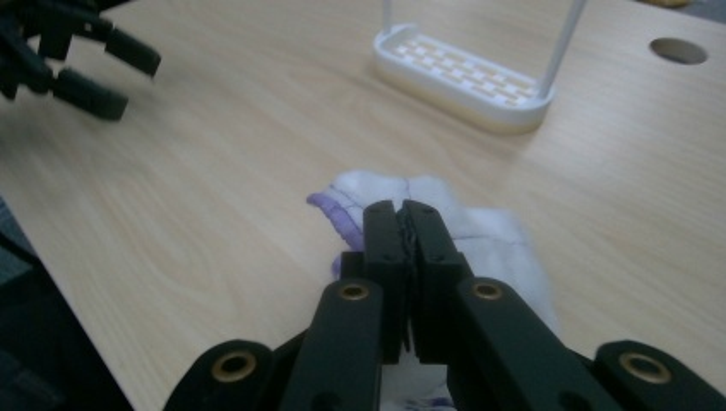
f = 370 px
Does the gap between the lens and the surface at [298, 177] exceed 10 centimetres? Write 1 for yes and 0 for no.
1

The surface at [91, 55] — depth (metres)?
0.39 metres

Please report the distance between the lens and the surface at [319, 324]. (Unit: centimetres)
6 centimetres

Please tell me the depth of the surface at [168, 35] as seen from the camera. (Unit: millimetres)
412 millimetres

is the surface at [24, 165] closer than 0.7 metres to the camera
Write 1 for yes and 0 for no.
1

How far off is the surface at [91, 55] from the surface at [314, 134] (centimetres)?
28 centimetres

